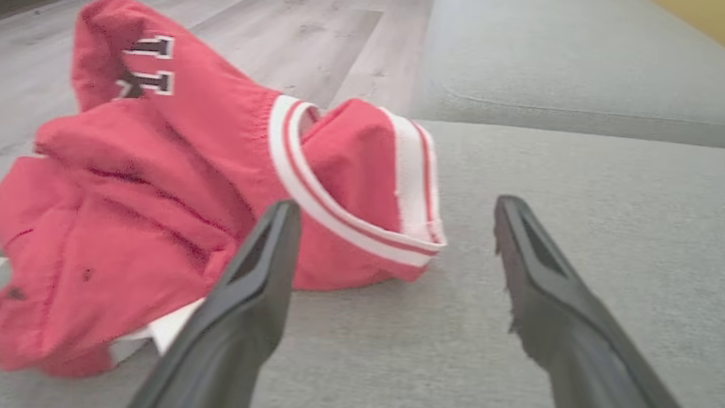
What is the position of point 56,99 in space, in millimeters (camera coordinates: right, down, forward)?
(-850, -292, 1381)

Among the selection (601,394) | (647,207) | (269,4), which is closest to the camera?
(601,394)

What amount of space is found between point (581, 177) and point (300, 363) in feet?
0.842

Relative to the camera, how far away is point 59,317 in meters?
0.212

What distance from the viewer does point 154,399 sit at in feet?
0.215

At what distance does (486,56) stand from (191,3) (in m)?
2.106

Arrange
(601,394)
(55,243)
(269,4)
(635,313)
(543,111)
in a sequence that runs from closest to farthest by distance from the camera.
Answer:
(601,394)
(55,243)
(635,313)
(543,111)
(269,4)

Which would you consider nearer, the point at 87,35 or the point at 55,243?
the point at 55,243

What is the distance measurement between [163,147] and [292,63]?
1.514 metres

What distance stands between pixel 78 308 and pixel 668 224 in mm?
343

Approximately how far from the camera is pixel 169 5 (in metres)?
2.309

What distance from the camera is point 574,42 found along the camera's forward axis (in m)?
0.725

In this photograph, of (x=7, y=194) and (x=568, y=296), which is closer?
(x=568, y=296)

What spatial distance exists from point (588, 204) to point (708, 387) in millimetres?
146

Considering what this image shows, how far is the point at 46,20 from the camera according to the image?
79.62 inches

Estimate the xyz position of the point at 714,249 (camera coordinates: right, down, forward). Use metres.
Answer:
(0.222, 0.029, 0.293)

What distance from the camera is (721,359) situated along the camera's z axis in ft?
0.754

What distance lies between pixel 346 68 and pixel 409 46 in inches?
14.20

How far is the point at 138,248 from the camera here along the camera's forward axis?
235 millimetres

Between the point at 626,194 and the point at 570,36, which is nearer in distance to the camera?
the point at 626,194

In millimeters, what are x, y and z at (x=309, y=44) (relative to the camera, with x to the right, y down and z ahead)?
(-203, -621, 1878)

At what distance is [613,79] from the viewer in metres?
0.633

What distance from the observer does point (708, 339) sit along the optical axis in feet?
0.785
